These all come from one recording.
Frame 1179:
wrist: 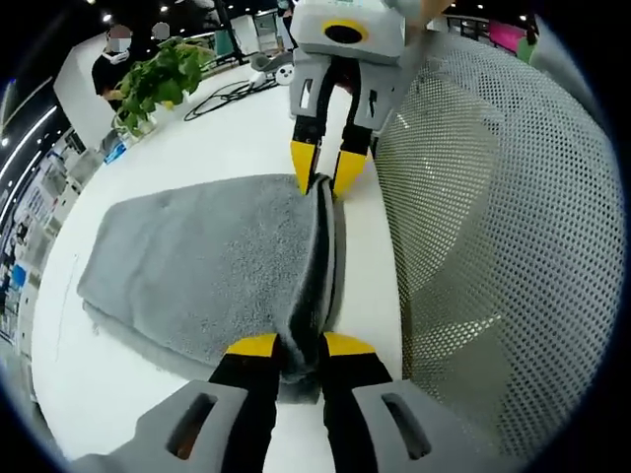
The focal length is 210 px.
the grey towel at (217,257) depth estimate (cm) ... 16
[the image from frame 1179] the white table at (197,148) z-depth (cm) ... 31
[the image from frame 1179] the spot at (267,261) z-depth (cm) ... 15
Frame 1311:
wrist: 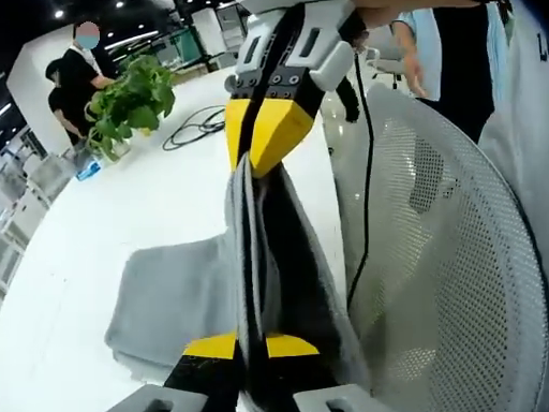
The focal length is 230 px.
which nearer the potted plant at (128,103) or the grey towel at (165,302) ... grey towel
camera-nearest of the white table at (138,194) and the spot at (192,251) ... spot at (192,251)
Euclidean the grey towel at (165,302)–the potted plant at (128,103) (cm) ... 59
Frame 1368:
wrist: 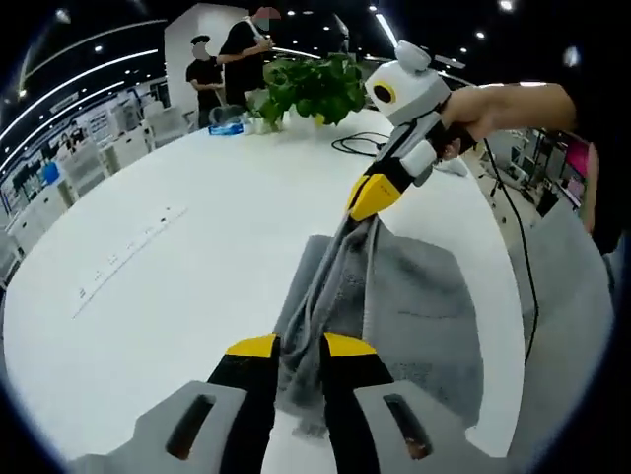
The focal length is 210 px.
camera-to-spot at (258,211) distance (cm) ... 32
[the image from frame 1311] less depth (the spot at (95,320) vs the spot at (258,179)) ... spot at (258,179)
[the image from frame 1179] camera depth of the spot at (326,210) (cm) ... 17
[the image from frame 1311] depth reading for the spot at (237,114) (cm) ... 14
